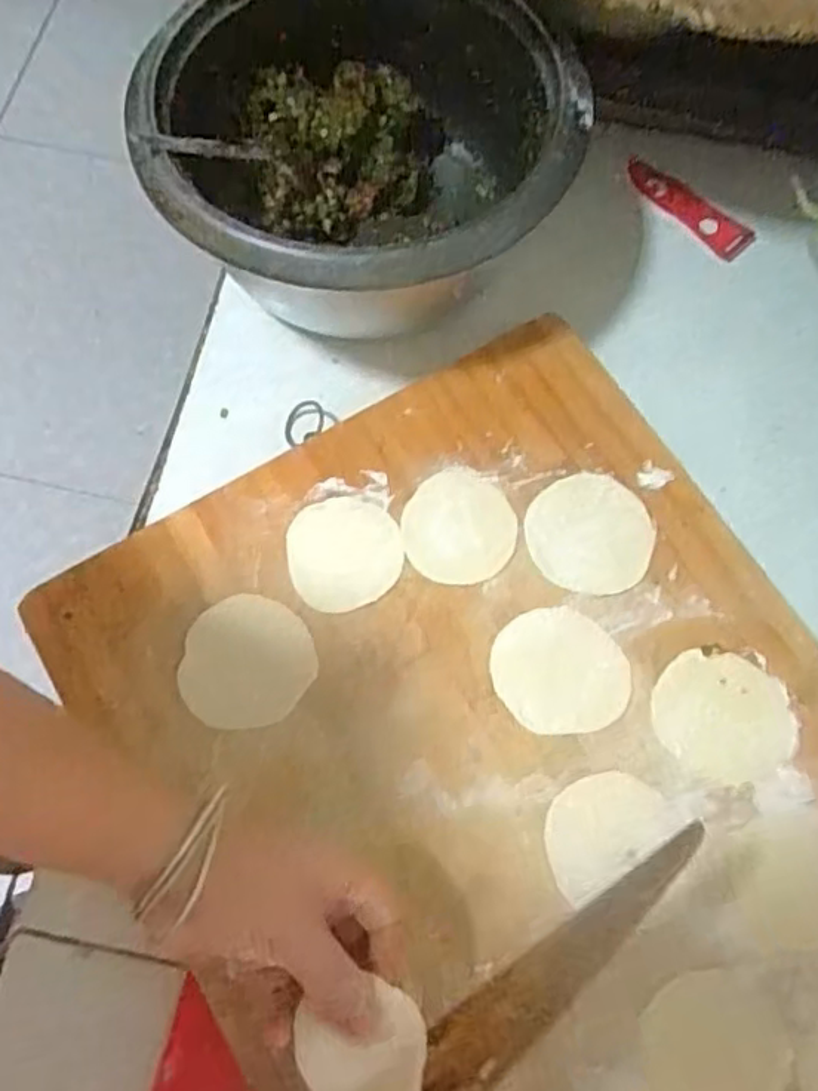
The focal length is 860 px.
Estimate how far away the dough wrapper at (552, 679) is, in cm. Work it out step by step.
Edge pixels: (489, 671), (631, 671)
Physical size ≈ 7.7 cm
Size in pixels = 631 - 489 = 142 px
Distance = focal length * physical size / size in pixels = 860 * 7.7 / 142 = 46.6 cm
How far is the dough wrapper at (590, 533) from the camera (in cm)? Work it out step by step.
Edge pixels: (524, 533), (656, 533)
Physical size ≈ 7.6 cm
Size in pixels = 656 - 524 = 132 px
Distance = focal length * physical size / size in pixels = 860 * 7.6 / 132 = 49.5 cm
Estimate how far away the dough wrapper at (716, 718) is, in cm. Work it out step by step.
Edge pixels: (650, 718), (796, 718)
Physical size ≈ 7.9 cm
Size in pixels = 796 - 650 = 146 px
Distance = focal length * physical size / size in pixels = 860 * 7.9 / 146 = 46.5 cm
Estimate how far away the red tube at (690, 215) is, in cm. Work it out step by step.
Edge pixels: (627, 166), (746, 249)
Physical size ≈ 10.2 cm
Size in pixels = sqrt((746 - 627)^2 + (249 - 166)^2) = 145 px
Distance = focal length * physical size / size in pixels = 860 * 10.2 / 145 = 60.5 cm
